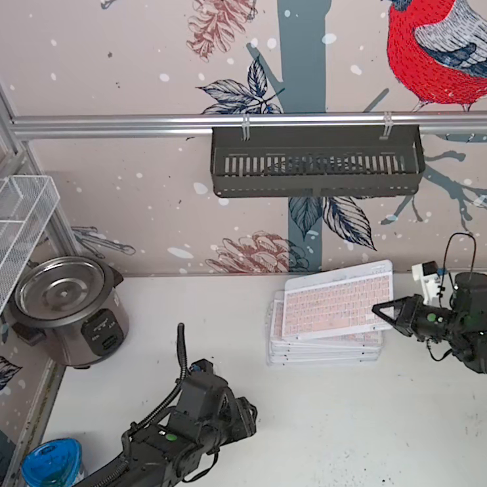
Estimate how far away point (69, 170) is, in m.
1.050
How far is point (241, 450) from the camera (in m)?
0.925
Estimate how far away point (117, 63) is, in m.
0.890
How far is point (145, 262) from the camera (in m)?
1.243
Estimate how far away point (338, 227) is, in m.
1.187
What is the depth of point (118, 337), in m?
1.022
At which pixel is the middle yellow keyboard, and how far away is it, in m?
(327, 356), 1.058 m
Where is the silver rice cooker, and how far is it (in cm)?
(71, 305), 101.7 cm
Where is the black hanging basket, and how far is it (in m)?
(246, 161), 0.957 m
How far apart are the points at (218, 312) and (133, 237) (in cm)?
29.2
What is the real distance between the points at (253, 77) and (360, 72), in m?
0.206
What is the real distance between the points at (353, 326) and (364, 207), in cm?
33.7
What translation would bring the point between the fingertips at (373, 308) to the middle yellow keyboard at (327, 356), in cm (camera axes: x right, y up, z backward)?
-8.0, -10.5, -11.3
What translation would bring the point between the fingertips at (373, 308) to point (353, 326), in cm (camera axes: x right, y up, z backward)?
-3.6, -3.7, -1.8
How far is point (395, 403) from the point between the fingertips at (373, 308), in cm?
21.4
